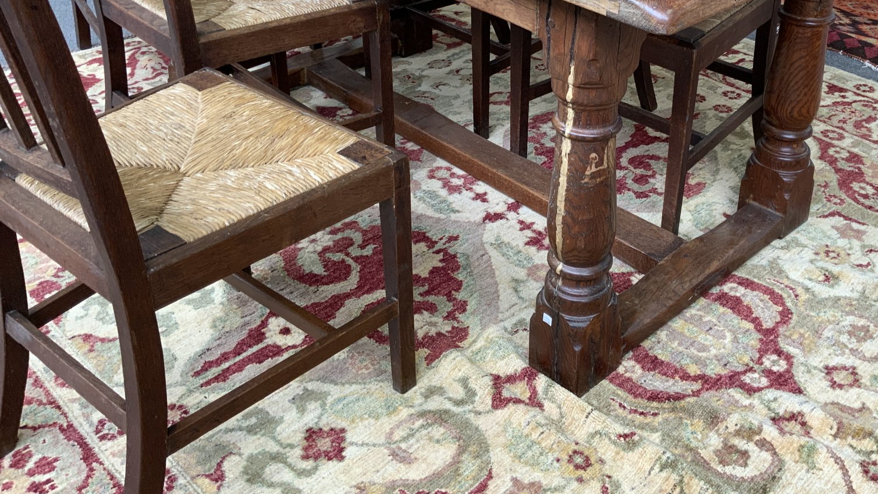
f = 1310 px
### What's the physical length of the dark wooden leg seen at (583, 197)?
about 2.5 feet

### Before the grasp: does the dark wooden leg seen at (583, 197) fit within a 0.29 feet grip aperture?
no

### Distance of the dark wooden leg seen at (583, 197) from the lens?
about 8.3 feet

